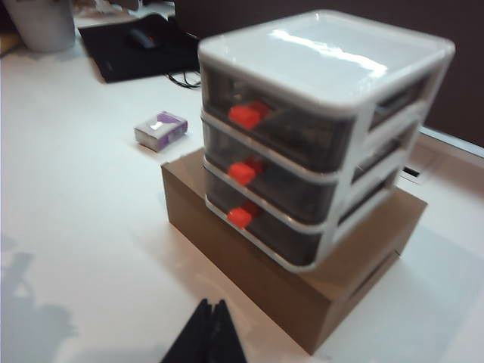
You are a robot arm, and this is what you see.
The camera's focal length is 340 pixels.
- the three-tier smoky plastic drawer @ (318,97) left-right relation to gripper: right
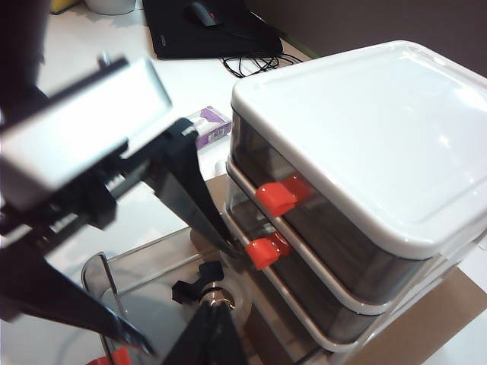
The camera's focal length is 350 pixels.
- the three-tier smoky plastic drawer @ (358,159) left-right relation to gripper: right
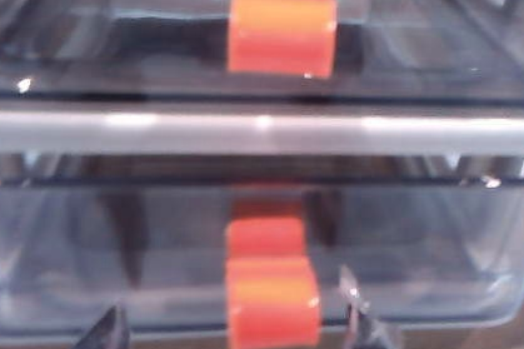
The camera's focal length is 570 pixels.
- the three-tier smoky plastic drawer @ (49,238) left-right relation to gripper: left
